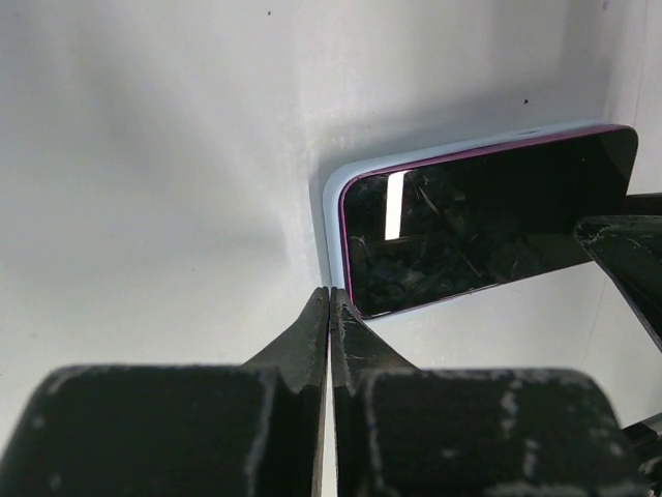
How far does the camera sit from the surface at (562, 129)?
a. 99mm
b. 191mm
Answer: b
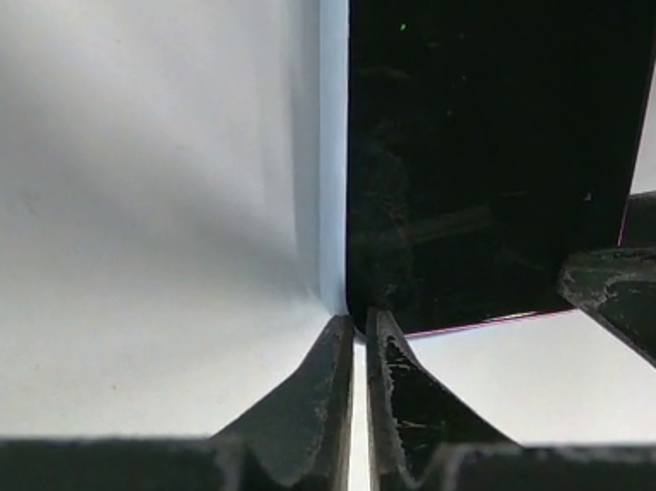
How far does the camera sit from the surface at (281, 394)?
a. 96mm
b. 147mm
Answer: a
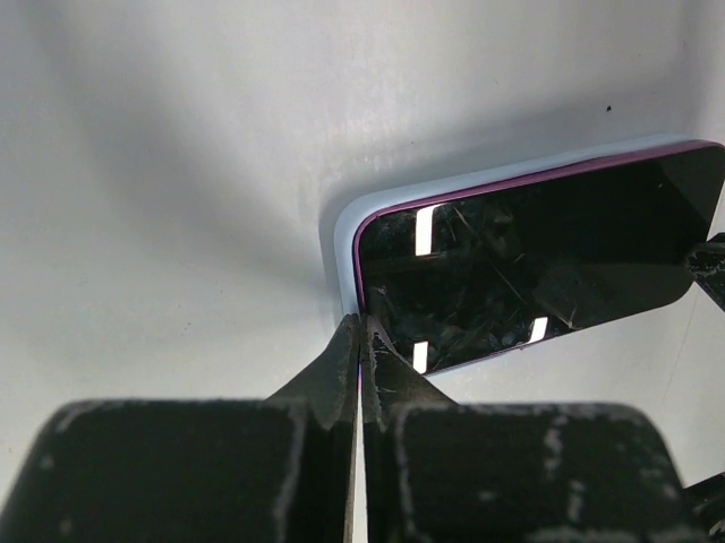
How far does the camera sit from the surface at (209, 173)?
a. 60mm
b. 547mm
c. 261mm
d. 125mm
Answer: d
